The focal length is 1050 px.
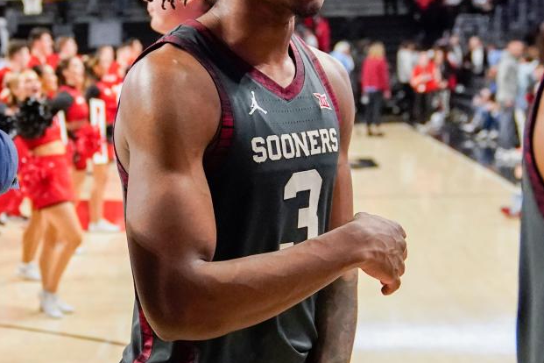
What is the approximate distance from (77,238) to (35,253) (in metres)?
1.48

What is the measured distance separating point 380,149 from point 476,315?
940 cm

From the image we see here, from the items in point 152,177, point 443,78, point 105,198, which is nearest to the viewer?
point 152,177

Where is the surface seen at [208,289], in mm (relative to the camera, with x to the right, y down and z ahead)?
(-102, 175, 1701)

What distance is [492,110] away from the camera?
1560 centimetres

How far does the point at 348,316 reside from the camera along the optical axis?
7.06 ft

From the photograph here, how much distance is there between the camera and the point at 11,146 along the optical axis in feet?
6.39

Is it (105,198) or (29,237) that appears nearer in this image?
(29,237)

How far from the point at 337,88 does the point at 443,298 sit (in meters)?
4.37

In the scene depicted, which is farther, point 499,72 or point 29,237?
point 499,72

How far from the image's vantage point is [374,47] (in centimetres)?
1755

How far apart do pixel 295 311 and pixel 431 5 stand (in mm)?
19955

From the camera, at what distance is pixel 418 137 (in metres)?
17.1

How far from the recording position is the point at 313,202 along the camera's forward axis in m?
2.02

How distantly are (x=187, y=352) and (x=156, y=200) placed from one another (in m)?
0.34

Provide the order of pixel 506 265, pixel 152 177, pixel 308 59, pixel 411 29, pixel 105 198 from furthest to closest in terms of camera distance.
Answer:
pixel 411 29
pixel 105 198
pixel 506 265
pixel 308 59
pixel 152 177

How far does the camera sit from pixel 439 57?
727 inches

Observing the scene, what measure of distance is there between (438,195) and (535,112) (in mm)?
9661

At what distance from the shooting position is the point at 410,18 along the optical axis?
22.7 m

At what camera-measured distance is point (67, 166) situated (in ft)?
21.5

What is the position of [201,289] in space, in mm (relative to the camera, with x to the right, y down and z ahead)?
(-113, 175, 1703)

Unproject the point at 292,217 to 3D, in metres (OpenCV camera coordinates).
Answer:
(0.04, 0.07, 1.98)
